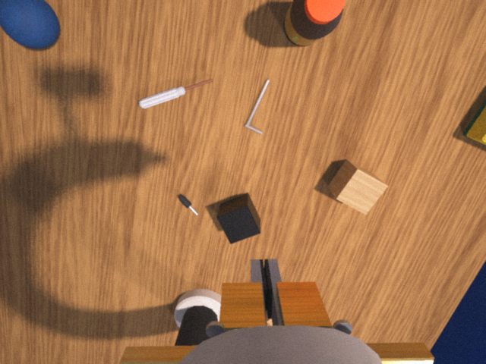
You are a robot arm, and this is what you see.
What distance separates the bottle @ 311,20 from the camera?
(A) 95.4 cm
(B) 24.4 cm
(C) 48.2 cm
B

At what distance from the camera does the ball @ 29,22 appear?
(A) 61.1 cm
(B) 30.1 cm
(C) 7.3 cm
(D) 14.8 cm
B

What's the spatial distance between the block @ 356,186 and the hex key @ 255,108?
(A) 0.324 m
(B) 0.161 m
B

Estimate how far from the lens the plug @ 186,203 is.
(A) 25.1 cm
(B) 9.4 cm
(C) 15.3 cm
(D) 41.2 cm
D

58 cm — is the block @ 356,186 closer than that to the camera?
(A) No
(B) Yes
B

